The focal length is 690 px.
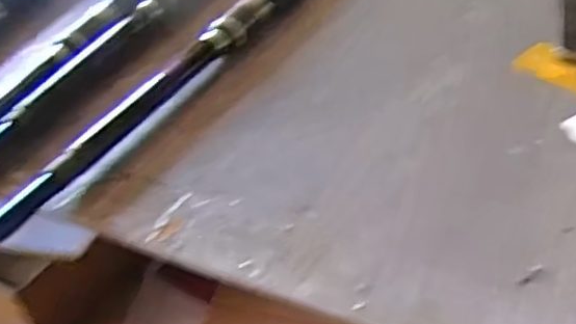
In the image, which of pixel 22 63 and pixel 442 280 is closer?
pixel 442 280

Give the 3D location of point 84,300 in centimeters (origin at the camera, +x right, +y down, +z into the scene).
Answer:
(-30.2, 20.7, 112.5)

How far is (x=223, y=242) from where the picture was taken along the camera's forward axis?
0.435m

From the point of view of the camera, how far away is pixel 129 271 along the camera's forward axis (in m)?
1.152

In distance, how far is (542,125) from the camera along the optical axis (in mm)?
485

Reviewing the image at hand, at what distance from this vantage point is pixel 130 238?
445mm

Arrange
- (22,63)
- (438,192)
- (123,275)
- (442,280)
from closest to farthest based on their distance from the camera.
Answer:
(442,280) < (438,192) < (22,63) < (123,275)

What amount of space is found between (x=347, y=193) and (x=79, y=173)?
17.8cm

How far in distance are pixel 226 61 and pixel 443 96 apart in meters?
0.185

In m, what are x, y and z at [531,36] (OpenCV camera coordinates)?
(0.211, -0.108, 0.572)

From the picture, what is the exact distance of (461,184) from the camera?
1.474ft

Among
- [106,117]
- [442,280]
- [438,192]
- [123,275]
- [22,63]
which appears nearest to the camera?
[442,280]

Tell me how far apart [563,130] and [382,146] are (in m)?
0.132

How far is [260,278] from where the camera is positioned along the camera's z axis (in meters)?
0.413

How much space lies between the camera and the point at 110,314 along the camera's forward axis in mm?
1155

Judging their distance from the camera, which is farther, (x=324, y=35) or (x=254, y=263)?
(x=324, y=35)

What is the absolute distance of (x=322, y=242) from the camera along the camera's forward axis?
1.410 ft

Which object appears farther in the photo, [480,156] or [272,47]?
[272,47]

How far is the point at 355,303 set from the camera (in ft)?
1.297

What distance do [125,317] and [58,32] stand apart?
66.4 cm

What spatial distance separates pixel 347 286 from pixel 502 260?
92mm

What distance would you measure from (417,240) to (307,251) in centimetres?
6.7

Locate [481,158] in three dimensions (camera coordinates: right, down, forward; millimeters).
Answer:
(134, -2, 466)
